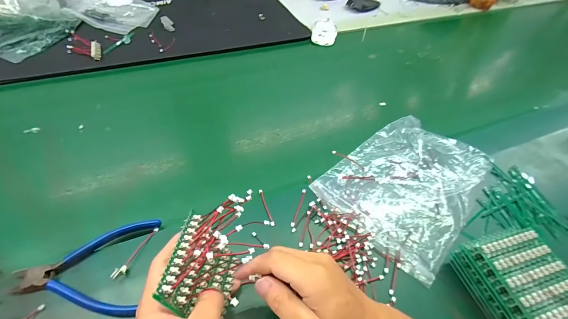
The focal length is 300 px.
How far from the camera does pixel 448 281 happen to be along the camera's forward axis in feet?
1.131

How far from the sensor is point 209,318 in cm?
22.4

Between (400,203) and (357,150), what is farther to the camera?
(357,150)

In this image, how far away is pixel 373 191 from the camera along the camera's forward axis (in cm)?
40.9

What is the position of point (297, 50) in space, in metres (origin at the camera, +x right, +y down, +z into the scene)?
(0.033, -0.256, 0.702)

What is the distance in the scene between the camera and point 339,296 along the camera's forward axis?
0.758 feet

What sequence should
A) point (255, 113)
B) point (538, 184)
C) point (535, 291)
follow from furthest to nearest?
point (255, 113) > point (538, 184) > point (535, 291)

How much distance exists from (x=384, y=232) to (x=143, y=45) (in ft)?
1.990

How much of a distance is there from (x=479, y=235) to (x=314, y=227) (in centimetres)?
21.1

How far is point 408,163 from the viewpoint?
43.5cm

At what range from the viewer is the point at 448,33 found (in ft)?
3.285

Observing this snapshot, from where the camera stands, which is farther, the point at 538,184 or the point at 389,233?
the point at 538,184

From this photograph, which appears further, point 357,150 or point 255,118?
point 255,118

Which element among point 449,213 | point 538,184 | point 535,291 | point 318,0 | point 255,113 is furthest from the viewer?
point 318,0

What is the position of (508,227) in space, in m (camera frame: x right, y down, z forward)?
(0.295, 0.089, 0.392)

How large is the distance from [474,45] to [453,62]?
78mm

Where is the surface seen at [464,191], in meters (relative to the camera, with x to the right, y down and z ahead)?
(0.253, 0.045, 0.418)

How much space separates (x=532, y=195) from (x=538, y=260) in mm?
145

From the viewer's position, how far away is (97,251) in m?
0.336

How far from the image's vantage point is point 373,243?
1.180 ft

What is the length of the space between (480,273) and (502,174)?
20.4 centimetres

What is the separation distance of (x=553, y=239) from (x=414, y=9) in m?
0.729

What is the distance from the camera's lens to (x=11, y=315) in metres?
0.293
